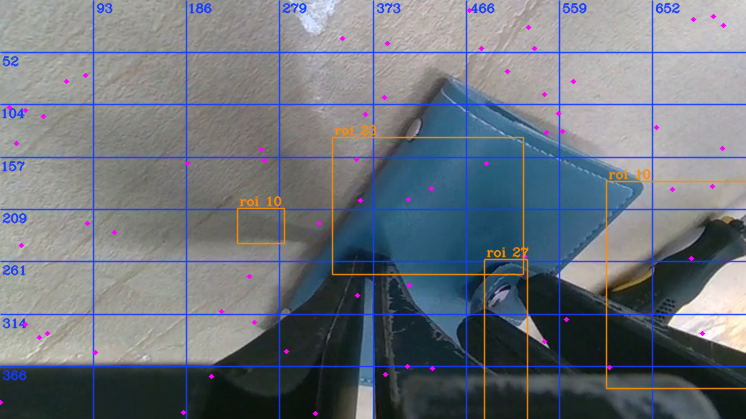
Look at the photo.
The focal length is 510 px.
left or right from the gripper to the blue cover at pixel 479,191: Right
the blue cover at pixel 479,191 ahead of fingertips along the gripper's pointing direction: 15mm
